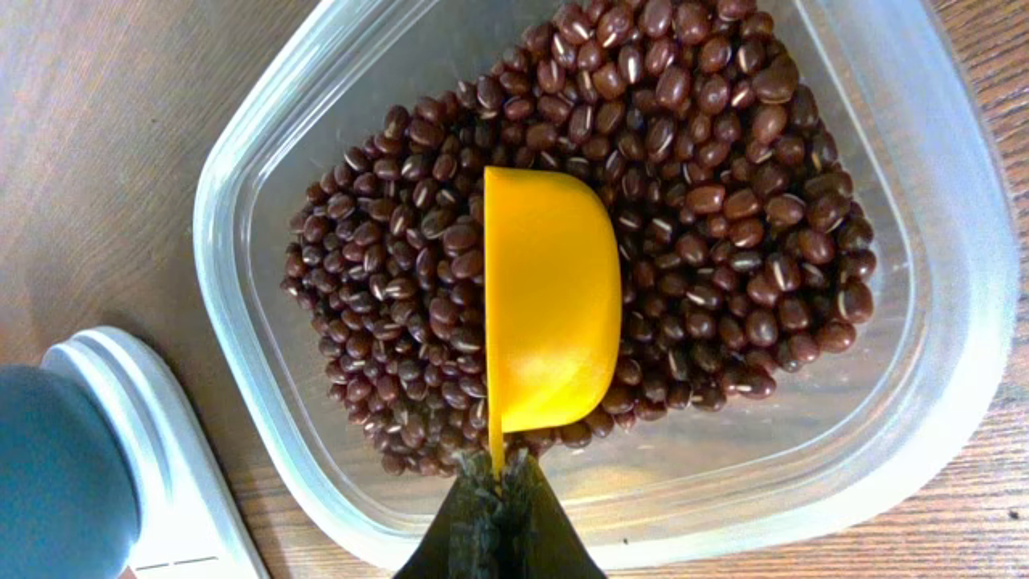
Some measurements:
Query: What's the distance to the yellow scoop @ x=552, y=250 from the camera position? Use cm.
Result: 10.2
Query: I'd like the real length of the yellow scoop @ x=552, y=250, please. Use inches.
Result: 2.1
